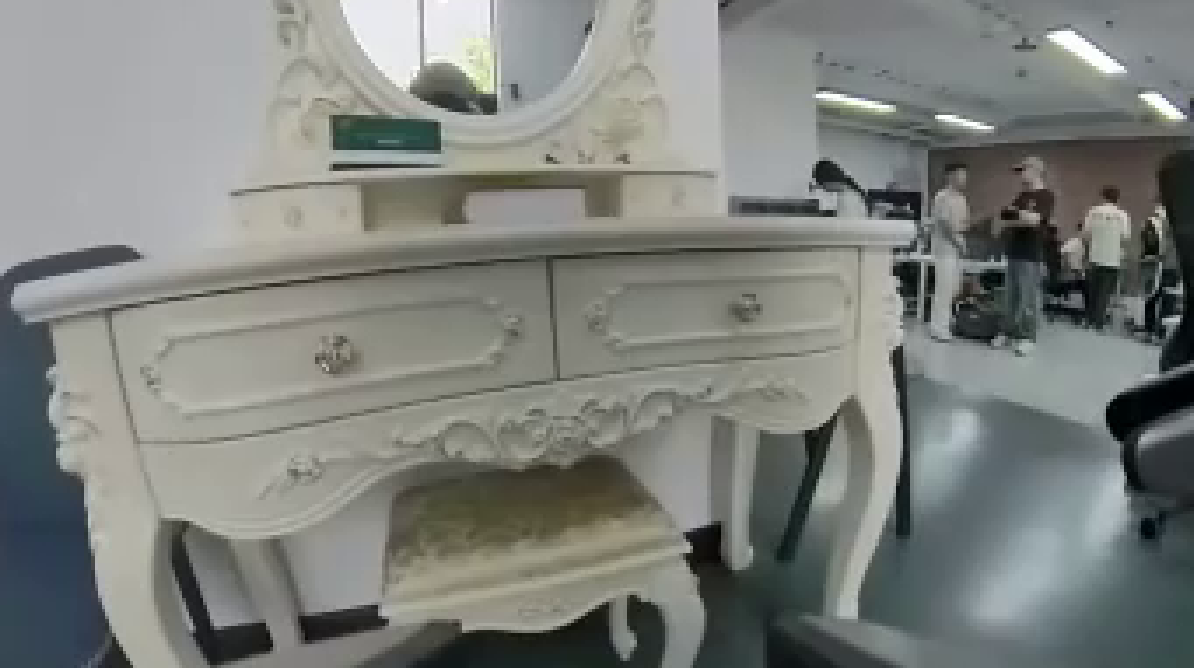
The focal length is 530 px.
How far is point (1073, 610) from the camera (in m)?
0.762
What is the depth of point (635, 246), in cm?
46.8
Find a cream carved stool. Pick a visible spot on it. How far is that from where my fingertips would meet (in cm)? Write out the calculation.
Where the fingertips would meet: at (652, 618), depth: about 11.0 cm
Cream carved stool: at (540, 543), depth: about 53.1 cm
Ahead = object depth - fingertip depth = 53.1 - 11.0 = 42.1 cm
Right of the fingertips: about -8.7 cm
Down from the fingertips: about 12.2 cm
Distance = sqrt(ahead^2 + right^2 + down^2) = sqrt(42.1^2 + (-8.7)^2 + 12.2^2) = 44.7 cm
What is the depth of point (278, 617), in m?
0.692
